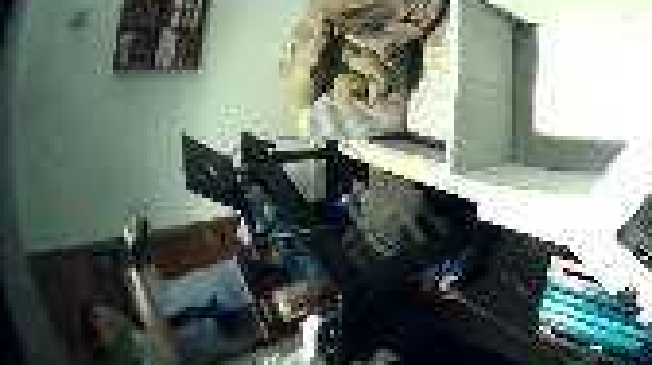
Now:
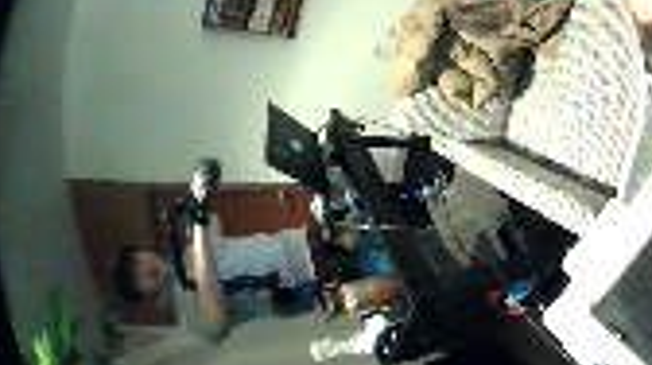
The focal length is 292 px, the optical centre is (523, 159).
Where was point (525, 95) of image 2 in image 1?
[419, 86]
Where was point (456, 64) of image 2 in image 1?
[347, 67]
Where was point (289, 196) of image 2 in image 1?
[215, 231]
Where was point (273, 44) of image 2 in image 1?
[179, 78]
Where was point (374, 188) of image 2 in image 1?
[291, 198]
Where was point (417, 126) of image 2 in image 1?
[321, 132]
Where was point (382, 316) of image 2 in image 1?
[316, 315]
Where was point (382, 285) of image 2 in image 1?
[311, 285]
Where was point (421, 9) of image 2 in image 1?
[309, 20]
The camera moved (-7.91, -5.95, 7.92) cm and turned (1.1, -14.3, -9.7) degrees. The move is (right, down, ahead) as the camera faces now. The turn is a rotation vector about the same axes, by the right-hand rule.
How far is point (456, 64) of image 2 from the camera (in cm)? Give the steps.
Match in image 1: (347, 67)
Lens distortion: too large to triangulate
Depth ≈ 83.7 cm
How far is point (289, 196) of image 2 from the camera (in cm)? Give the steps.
Match in image 1: (215, 231)
Lens distortion: too large to triangulate
Depth ≈ 178.9 cm
